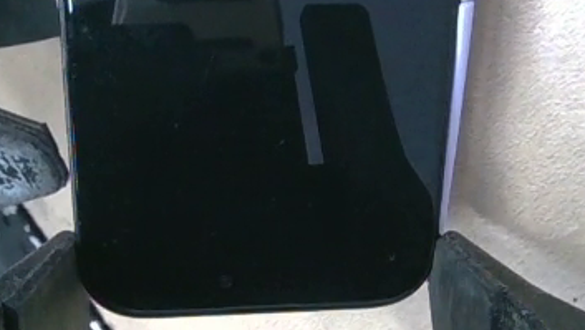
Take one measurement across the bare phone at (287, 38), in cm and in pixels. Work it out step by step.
Physical size: about 6.9 cm
Endpoints: (63, 38), (456, 38)
Apparent size = 456 - 63 = 393 px
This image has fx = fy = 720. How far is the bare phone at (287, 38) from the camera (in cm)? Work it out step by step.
Depth = focal length * physical size / apparent size = 720 * 6.9 / 393 = 12.6 cm
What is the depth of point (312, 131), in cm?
13.2
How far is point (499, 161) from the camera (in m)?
0.152
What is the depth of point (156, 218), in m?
0.135
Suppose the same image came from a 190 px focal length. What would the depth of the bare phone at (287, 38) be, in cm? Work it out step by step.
Depth = focal length * physical size / apparent size = 190 * 6.9 / 393 = 3.3 cm
